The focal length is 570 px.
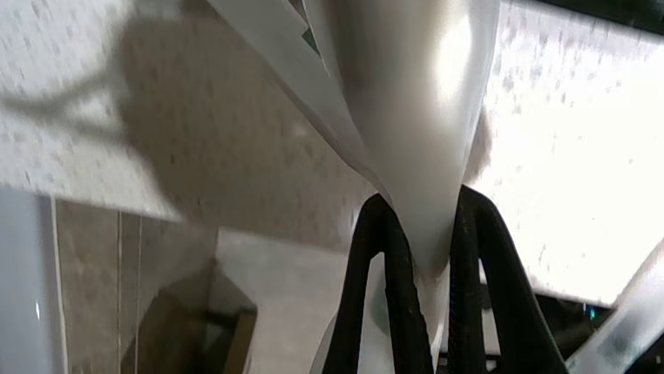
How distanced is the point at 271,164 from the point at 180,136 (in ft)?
0.126

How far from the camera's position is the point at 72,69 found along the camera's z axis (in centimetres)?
23.2

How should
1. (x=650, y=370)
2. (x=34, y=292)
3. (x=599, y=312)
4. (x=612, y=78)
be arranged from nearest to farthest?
(x=612, y=78)
(x=599, y=312)
(x=650, y=370)
(x=34, y=292)

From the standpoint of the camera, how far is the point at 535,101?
8.84 inches

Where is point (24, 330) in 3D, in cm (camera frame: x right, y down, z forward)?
(-29.2, 13.8, 55.9)

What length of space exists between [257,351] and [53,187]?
1082 millimetres

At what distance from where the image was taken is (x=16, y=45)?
0.752 ft

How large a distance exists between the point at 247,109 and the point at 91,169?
75 mm

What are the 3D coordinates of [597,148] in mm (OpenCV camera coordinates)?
(112, -16, 232)

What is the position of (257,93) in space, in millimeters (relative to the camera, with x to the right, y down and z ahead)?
(-29, -37, 232)

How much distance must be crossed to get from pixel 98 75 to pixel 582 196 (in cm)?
20.6

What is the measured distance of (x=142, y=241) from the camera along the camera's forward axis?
61.3 cm

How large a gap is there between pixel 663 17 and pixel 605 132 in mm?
50

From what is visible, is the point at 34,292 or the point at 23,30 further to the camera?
the point at 34,292

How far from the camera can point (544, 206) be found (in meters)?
0.246

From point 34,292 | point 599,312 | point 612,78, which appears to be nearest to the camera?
point 612,78

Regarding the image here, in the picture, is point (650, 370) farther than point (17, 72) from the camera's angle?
Yes

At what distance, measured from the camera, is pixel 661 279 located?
252mm

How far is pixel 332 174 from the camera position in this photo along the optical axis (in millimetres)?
246

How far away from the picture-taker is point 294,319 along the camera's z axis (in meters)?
1.231

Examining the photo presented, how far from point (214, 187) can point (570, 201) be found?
157 millimetres

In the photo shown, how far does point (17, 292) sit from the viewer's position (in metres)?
0.531

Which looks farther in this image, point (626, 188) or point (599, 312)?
point (599, 312)
